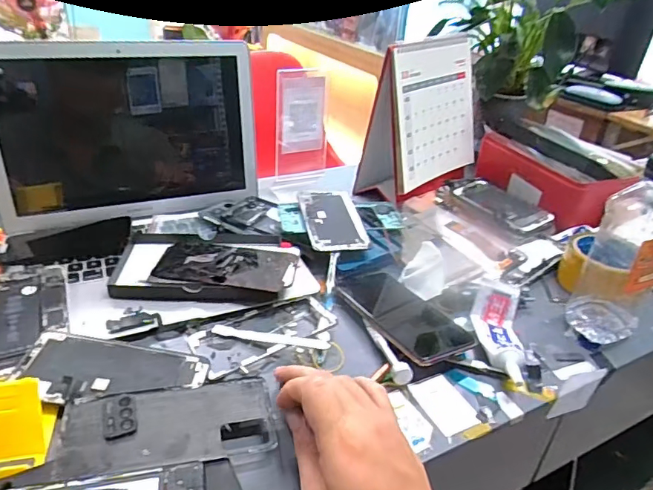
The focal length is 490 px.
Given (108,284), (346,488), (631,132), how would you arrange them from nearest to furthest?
(346,488) < (108,284) < (631,132)

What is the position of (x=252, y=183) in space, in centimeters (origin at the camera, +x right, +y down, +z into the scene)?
(-10.8, -8.9, 71.8)

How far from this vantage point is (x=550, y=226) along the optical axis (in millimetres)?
678

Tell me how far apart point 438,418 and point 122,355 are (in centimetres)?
28.6

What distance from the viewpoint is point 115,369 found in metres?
0.43

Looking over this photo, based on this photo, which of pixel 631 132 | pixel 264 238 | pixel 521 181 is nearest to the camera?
pixel 264 238

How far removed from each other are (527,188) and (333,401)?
54.3cm

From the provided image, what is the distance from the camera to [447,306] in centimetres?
56.0

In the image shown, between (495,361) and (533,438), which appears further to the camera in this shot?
(533,438)

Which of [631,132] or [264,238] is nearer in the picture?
[264,238]

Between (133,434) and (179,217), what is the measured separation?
0.34 metres

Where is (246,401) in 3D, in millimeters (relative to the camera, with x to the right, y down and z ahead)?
(-65, 127, 399)

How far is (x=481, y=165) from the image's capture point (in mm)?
856

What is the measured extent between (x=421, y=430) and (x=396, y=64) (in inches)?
18.64

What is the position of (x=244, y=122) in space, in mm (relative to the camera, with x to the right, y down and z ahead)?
(-113, -169, 679)

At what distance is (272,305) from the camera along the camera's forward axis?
0.53 metres

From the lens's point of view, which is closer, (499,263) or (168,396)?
(168,396)

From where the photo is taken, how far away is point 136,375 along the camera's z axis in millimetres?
431

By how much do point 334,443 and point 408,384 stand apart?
142 millimetres

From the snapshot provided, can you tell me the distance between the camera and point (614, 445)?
895 mm

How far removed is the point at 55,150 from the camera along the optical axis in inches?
48.24

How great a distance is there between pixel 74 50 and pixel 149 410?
17.20 inches

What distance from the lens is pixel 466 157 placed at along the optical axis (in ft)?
2.75
